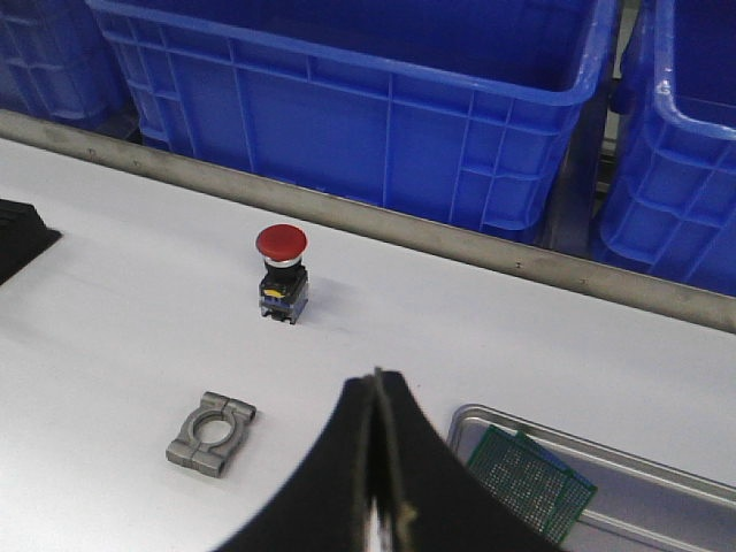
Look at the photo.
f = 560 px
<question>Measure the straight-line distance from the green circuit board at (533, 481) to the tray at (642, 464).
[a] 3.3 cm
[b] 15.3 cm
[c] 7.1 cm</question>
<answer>[c]</answer>
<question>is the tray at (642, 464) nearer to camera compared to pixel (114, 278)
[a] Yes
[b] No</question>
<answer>[a]</answer>
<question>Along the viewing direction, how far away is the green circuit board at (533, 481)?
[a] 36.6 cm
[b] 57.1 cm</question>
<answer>[a]</answer>
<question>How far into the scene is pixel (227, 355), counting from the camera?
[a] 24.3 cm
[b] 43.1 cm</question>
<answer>[b]</answer>
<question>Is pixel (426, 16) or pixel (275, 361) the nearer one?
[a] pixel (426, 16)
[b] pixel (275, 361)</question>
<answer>[b]</answer>
